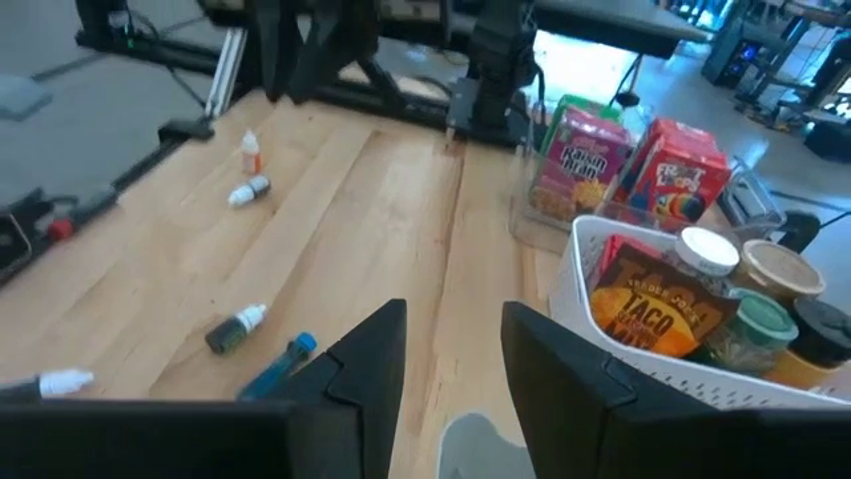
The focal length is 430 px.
### Is the target, the taco seasoning packet near (654, 313), left or right of where the fingers are?
Right.

### Work out how far the taco seasoning packet near (654, 313) is from the camera's viewpoint.
30.6 centimeters.

